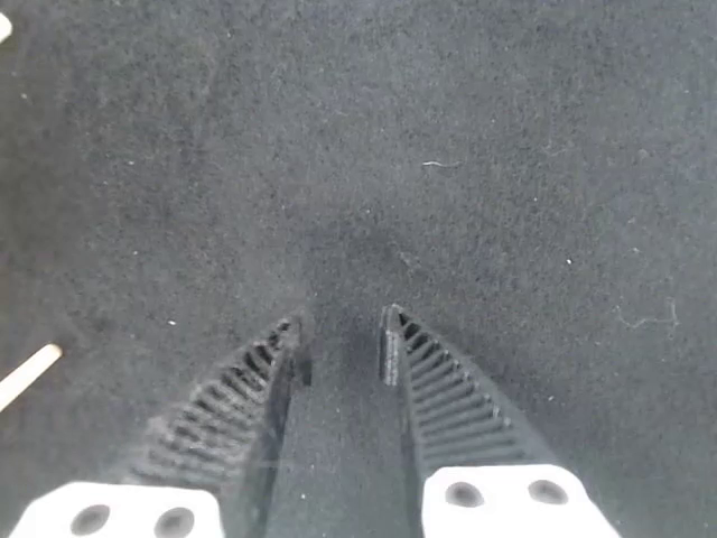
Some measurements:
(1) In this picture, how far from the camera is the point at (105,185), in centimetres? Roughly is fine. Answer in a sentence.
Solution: In camera coordinates, the point at (105,185) has a depth of 13 cm.
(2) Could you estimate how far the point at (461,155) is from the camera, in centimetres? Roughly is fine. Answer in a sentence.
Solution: Along the camera's viewing axis, the point at (461,155) is 14 cm out.
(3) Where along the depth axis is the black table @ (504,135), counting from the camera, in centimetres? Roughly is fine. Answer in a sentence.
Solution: The camera sees the black table @ (504,135) at a depth of 14 cm.
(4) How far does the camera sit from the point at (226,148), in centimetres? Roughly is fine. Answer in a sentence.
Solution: The camera is separated from the point at (226,148) by 14 cm.
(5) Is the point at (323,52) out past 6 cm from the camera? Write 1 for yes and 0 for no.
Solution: 1
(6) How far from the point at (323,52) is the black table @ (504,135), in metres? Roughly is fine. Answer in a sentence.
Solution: The distance of the black table @ (504,135) from the point at (323,52) is about 0.05 m.
